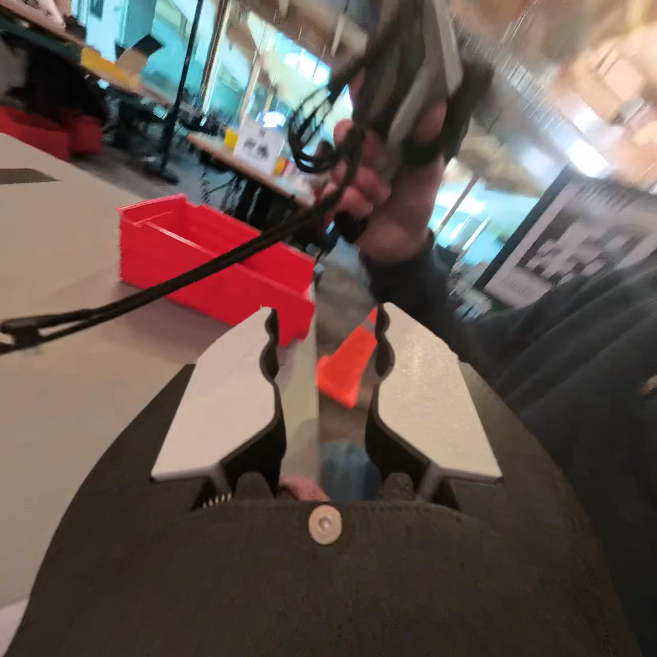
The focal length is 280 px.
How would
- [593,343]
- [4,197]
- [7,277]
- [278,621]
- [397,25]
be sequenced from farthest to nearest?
[4,197] > [7,277] > [593,343] > [397,25] > [278,621]

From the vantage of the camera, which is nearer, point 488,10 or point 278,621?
point 278,621

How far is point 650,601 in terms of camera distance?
0.518 ft

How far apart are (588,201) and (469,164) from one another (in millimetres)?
5388

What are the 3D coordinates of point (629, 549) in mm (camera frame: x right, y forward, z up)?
(186, 172, -136)

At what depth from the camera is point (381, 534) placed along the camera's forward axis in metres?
0.047

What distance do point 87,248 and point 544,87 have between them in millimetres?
4571

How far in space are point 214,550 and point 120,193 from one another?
83.9cm

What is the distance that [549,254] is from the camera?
0.627 meters

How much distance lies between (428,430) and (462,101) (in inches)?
9.73

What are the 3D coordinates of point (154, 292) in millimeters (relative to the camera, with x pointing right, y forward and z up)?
(-89, 144, 18)

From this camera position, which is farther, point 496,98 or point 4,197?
point 496,98

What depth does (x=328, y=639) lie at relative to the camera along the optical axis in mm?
37

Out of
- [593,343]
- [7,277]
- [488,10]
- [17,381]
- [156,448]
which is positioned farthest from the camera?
[488,10]

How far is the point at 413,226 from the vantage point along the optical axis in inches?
11.10

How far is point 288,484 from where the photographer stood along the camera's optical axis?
26.9 cm

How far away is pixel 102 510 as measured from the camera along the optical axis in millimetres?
54

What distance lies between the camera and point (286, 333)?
454 millimetres

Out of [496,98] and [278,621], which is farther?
[496,98]

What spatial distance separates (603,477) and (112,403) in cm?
40.4

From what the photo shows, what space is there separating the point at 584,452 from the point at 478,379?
22.0 centimetres

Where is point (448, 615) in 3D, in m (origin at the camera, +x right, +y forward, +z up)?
(0.017, 0.039, -0.041)

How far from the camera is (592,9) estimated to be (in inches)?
108.31
